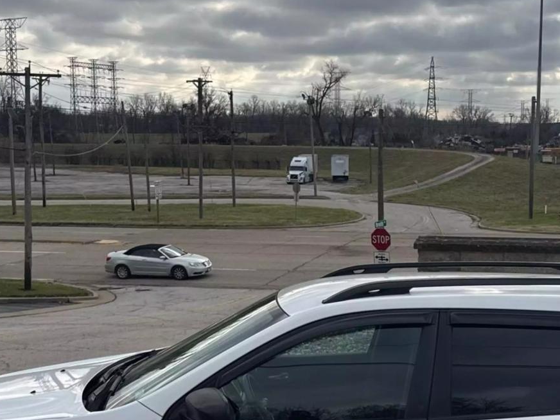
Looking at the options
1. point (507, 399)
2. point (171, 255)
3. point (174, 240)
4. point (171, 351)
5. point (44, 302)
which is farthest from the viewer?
point (174, 240)

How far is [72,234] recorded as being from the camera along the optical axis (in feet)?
149

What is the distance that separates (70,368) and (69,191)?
77214 mm

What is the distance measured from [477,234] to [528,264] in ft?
125

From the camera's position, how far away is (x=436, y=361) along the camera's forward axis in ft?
11.5

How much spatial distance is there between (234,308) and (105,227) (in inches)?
1031

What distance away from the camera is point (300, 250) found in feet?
123

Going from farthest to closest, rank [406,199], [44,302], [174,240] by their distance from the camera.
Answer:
[406,199] → [174,240] → [44,302]

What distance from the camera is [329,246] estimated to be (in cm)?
3827

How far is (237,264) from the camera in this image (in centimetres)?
3364

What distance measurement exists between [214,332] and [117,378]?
20.2 inches

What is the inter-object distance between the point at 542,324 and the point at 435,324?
448 mm

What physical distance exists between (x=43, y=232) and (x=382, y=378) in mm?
44015

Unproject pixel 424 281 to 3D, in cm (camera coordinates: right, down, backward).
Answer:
(66, 33, -396)

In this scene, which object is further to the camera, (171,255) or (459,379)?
(171,255)

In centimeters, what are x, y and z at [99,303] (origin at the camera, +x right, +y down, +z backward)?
(-512, 269, -2559)

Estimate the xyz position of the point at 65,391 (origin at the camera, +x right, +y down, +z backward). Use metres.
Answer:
(-0.98, 0.84, -4.11)

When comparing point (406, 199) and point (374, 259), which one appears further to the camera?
point (406, 199)

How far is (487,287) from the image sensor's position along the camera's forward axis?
151 inches

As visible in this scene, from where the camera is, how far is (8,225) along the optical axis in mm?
49420

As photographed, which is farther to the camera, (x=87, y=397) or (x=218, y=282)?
(x=218, y=282)

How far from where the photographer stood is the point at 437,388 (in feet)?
11.4

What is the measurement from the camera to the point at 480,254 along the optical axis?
19854 mm
